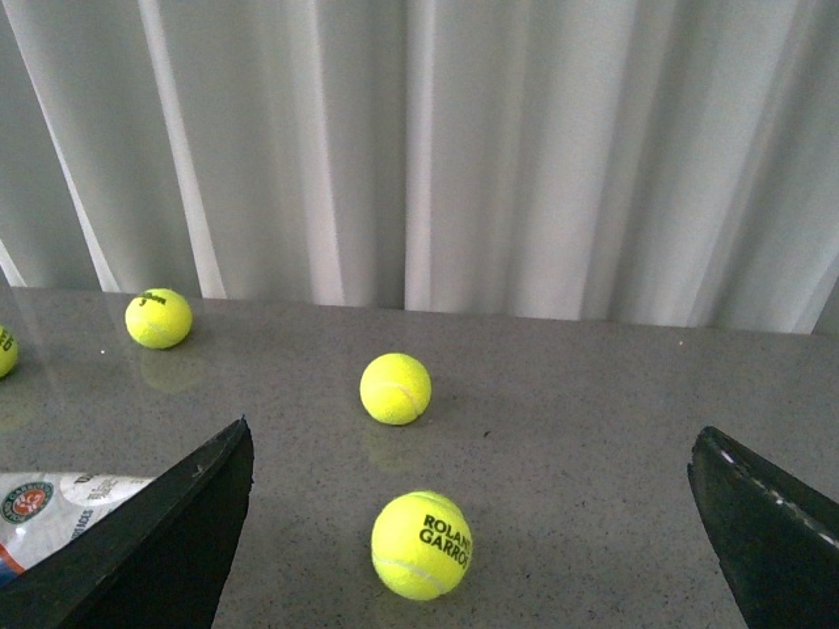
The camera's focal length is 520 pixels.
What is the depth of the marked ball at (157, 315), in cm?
58.1
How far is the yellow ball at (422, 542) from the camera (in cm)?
32.1
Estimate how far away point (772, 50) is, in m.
0.51
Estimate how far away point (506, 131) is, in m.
0.60
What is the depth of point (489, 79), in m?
0.56
